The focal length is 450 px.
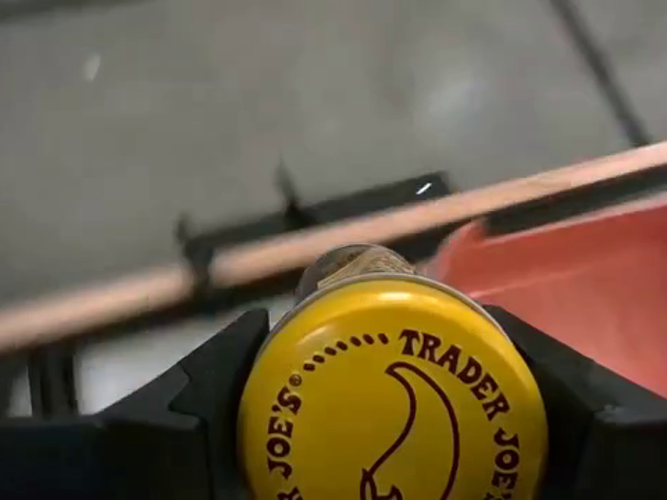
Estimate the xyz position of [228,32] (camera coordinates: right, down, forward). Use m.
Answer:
(-0.331, -0.684, 1.412)

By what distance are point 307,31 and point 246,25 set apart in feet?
0.64

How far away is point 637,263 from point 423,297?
36.4 cm

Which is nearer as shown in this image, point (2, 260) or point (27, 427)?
point (27, 427)

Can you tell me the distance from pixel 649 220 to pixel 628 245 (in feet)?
0.09

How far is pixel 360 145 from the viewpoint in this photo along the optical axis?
1.30 metres

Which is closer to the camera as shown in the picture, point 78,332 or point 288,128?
point 78,332

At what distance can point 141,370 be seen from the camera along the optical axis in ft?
1.02

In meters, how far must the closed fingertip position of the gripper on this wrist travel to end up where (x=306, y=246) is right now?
0.22

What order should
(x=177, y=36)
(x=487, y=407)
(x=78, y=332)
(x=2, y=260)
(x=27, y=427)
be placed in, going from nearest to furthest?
(x=27, y=427)
(x=487, y=407)
(x=78, y=332)
(x=2, y=260)
(x=177, y=36)

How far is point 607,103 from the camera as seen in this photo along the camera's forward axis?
4.509 feet

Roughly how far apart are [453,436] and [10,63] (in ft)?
5.71

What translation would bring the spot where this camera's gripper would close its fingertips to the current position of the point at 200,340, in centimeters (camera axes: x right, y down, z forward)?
(-10.3, 4.5, 20.9)

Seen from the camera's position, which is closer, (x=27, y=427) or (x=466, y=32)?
(x=27, y=427)

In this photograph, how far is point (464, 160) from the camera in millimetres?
1295

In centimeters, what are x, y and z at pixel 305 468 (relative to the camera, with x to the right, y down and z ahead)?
(-0.4, 3.3, 6.8)

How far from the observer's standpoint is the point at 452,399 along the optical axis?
0.07 meters

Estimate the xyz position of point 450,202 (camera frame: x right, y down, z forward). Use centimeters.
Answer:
(9.3, -3.8, 35.9)

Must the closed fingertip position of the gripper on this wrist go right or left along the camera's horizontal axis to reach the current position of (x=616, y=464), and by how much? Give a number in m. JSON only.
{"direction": "right", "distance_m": 0.028}

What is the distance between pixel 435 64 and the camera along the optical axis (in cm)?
139.0

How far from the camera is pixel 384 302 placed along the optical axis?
0.07 metres

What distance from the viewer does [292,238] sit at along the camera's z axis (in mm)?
337

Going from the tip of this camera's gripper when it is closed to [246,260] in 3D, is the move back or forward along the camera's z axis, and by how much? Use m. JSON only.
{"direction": "forward", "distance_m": 0.216}

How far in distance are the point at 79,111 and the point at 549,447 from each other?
1530 millimetres

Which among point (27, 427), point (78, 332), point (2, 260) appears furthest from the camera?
point (2, 260)

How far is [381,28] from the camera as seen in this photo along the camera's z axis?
1429 mm
